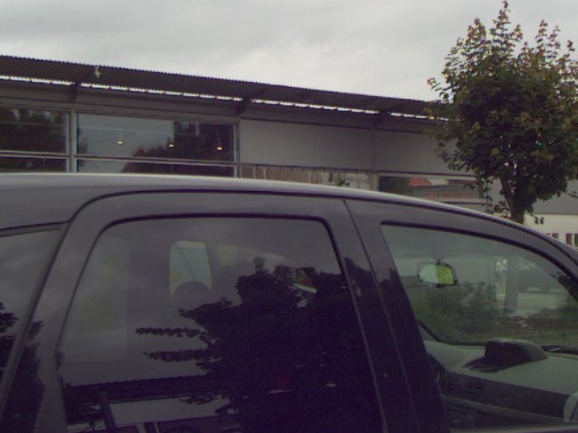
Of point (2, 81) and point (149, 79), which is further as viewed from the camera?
point (149, 79)

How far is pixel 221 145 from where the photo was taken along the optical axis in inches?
844

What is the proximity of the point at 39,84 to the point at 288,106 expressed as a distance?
572 cm

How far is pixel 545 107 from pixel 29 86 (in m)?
10.5

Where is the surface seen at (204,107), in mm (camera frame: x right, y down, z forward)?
(-1839, -2296, 17562)

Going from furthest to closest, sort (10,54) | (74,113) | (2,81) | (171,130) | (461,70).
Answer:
(171,130) → (74,113) → (461,70) → (2,81) → (10,54)

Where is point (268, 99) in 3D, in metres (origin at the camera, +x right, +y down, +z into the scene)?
(-0.45, -2.53, 18.21)

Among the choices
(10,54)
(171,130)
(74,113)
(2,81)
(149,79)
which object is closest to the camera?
(10,54)

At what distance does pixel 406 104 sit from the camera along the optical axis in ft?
65.8

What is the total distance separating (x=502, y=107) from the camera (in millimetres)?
16987

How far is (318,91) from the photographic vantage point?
59.4ft

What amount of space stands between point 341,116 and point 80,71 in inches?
265

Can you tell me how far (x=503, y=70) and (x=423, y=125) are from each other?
2.30m

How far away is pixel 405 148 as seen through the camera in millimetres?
20536

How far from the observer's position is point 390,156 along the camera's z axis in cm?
2027

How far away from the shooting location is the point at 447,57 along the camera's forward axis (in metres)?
17.1

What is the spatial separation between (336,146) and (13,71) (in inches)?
302

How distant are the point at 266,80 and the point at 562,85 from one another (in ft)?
20.1

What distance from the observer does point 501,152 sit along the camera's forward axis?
56.3 feet

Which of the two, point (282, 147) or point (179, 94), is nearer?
point (179, 94)

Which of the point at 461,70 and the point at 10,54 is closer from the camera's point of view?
the point at 10,54

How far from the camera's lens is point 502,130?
1711 cm

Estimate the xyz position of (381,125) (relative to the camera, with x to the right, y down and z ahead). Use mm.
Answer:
(2297, -2187, 20177)
